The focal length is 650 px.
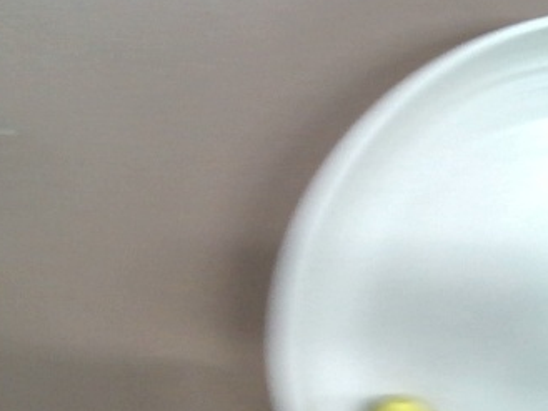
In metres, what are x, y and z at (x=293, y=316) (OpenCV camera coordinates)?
(0.006, 0.034, 0.197)

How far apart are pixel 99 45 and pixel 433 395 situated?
0.157m

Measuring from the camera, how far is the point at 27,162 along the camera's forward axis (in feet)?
0.702

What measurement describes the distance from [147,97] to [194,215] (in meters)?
0.039

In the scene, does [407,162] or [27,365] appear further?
[27,365]

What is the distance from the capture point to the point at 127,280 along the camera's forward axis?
8.59 inches

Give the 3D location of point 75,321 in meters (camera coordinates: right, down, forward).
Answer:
(-0.065, 0.039, 0.221)

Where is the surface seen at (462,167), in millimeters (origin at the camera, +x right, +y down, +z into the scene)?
(60, -12, 203)

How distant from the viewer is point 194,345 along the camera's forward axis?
0.221 meters

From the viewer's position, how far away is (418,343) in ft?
0.697

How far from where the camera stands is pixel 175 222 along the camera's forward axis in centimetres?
21.5

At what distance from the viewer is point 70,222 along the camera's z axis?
0.216 m

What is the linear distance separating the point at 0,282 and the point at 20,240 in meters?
0.016

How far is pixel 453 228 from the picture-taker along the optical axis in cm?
20.7

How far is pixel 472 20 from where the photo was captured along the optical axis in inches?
7.98

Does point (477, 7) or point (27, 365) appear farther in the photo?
point (27, 365)

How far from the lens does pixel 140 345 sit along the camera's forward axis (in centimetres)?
22.1

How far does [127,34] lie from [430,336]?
0.449ft

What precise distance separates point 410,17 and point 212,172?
0.079 meters

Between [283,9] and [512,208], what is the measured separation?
0.316 ft
